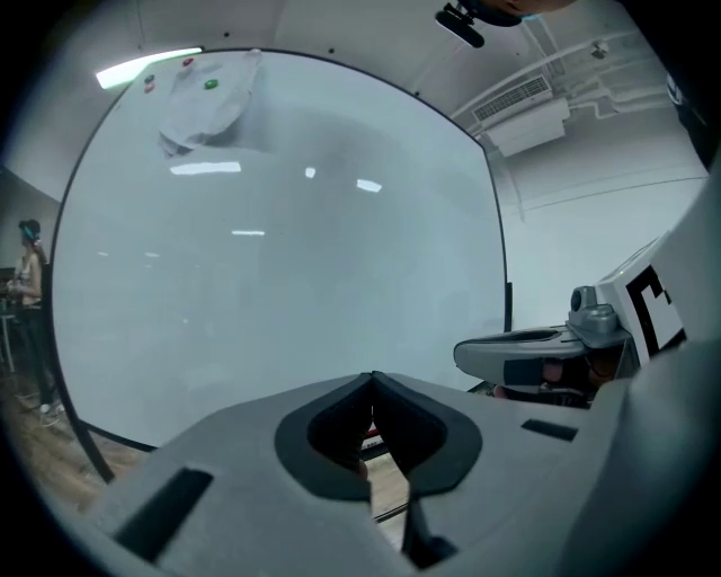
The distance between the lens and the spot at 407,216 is 31.1 cm.
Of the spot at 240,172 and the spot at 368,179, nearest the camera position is the spot at 240,172.
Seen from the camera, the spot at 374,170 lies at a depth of 28.3 cm.
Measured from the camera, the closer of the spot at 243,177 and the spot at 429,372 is the spot at 243,177.
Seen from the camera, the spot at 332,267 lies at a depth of 25.0 cm.
